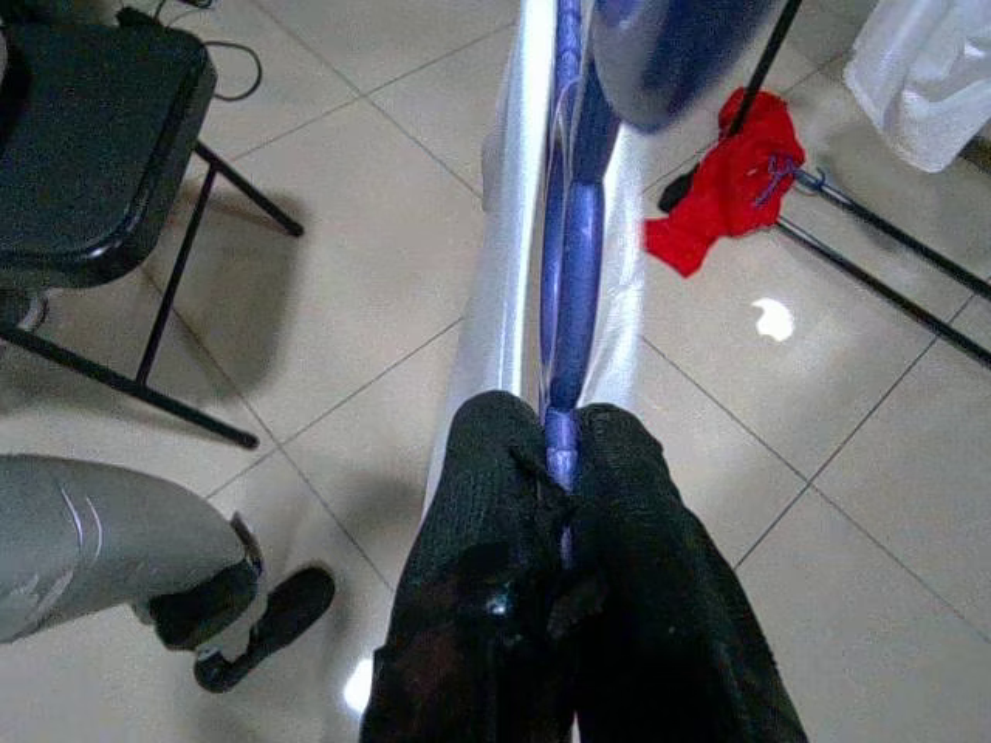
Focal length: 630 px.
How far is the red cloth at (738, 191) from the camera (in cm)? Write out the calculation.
Physical span ≈ 15.6 cm
Endpoints: (700, 166), (776, 216)
Span in the image = √((776 − 700)² + (216 − 166)²) = 91 px
Depth = focal length × physical span / span in the image = 630 × 15.6 / 91 = 108.0 cm
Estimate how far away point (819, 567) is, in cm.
83.2
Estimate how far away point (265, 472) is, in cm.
86.9
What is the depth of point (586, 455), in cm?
8.1
